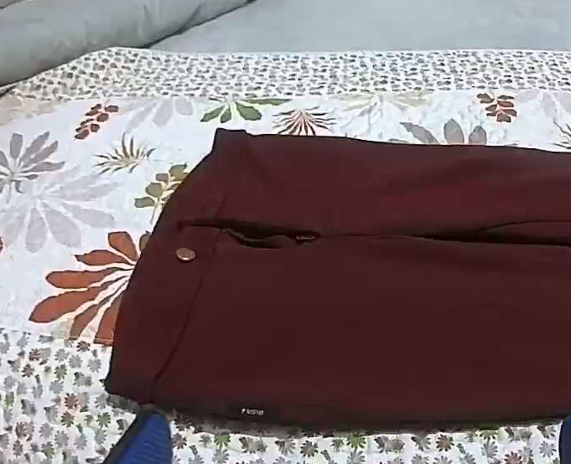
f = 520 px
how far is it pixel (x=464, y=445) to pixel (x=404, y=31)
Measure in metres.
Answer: About 0.811 metres
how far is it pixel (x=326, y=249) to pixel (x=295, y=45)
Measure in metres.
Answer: About 0.577 metres
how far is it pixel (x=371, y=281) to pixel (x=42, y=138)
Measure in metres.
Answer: About 0.556 metres
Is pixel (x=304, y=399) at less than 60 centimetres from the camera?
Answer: Yes
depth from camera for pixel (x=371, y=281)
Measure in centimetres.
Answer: About 43.4 centimetres
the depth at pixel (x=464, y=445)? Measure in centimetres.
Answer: About 33.4 centimetres
